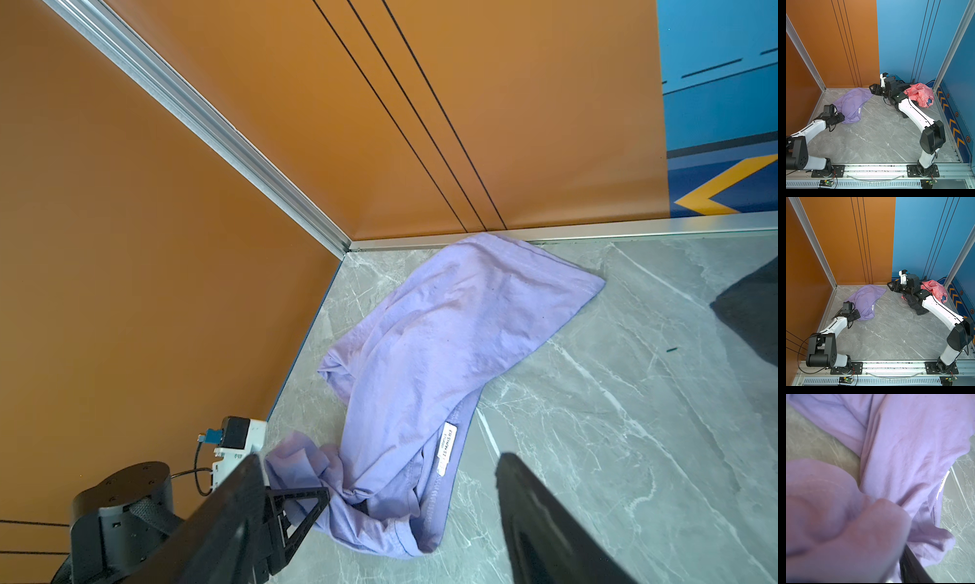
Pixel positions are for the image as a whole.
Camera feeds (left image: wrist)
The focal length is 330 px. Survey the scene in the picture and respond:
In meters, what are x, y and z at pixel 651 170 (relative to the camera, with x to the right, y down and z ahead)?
(0.287, -0.126, 0.363)

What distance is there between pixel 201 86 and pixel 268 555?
62.7 cm

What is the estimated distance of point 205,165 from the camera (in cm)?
58.9

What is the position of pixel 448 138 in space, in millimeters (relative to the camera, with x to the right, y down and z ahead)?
(78, -190, 430)

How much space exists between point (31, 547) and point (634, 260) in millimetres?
873

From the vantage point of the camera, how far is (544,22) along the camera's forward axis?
11.17 inches

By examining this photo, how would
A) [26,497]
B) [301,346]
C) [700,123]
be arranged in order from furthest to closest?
1. [301,346]
2. [26,497]
3. [700,123]

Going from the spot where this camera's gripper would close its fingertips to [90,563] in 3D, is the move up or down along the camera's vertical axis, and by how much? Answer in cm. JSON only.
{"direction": "down", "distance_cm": 14.7}

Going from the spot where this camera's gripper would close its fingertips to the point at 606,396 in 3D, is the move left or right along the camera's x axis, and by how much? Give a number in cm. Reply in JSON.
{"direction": "right", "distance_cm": 22.4}

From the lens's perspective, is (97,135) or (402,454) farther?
(97,135)

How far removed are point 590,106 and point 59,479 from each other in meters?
0.824

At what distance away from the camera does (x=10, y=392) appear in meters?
0.430

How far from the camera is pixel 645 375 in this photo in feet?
1.080

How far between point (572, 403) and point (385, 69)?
0.406 metres

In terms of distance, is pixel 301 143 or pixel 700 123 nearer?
pixel 700 123

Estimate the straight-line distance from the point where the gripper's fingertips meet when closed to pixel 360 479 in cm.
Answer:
38.0

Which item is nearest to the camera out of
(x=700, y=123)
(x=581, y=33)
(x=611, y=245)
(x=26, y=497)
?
(x=581, y=33)

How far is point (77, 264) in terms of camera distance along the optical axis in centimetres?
47.0

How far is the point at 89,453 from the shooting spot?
0.496m

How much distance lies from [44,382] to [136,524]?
0.351 meters

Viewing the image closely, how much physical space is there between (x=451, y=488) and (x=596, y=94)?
418mm

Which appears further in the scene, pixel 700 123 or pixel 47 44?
pixel 47 44

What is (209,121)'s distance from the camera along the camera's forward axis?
57.0 centimetres

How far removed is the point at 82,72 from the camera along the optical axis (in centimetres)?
45.9

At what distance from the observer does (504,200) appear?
19.37 inches

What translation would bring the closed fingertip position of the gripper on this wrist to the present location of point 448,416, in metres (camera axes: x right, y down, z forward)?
(0.076, 0.095, 0.315)

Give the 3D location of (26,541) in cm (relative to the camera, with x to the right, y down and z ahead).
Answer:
(-50.8, 32.8, 45.1)
